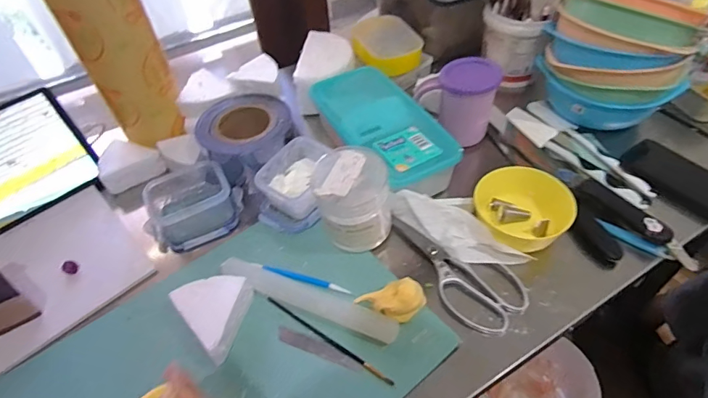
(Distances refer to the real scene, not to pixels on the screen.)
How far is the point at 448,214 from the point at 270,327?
25.0 cm

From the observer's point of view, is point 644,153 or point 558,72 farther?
point 644,153

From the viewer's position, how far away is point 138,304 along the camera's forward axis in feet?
1.670

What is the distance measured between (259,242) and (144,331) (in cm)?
16.5

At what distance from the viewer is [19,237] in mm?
593

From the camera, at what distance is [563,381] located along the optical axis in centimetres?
84.8

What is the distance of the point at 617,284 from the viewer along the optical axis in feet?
1.619

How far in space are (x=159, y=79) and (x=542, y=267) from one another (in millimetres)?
572

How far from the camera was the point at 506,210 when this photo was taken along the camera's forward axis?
1.801 feet

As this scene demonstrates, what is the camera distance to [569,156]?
0.610 metres

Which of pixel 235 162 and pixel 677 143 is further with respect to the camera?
pixel 677 143

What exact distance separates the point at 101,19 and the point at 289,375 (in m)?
0.471

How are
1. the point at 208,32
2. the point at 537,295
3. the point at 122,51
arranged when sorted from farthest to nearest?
the point at 208,32 → the point at 122,51 → the point at 537,295

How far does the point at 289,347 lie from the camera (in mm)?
461

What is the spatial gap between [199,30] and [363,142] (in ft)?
6.598

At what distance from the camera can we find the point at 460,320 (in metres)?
0.474

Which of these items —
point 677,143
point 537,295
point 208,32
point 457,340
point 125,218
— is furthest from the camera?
point 208,32

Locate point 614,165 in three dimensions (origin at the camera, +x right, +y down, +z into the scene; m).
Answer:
(0.359, -0.045, 0.584)

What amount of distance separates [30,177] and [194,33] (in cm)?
186.3

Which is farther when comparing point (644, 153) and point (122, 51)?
point (644, 153)

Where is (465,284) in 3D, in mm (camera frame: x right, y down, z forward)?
(130, 99, 493)

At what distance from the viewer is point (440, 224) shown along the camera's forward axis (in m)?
0.528

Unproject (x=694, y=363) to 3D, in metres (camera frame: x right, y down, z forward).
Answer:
(0.675, 0.326, 0.839)
